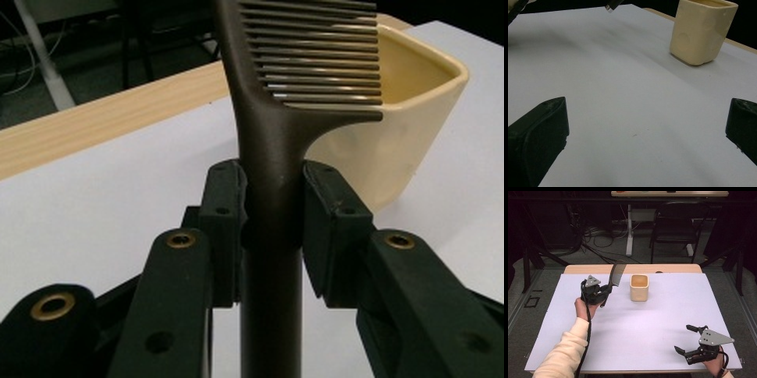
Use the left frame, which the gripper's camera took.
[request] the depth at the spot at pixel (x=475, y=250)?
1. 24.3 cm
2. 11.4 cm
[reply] 1
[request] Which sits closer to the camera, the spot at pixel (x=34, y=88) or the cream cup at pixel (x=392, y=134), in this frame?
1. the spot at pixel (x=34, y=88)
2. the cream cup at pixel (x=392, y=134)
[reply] 2
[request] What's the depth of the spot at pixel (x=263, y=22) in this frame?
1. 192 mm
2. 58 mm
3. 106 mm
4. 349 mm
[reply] 3
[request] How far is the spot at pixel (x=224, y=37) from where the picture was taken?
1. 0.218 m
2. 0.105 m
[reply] 2
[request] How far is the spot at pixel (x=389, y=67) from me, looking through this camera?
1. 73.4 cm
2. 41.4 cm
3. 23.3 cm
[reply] 3
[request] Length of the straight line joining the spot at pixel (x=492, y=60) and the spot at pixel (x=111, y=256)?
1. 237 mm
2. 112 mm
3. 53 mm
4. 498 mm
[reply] 4
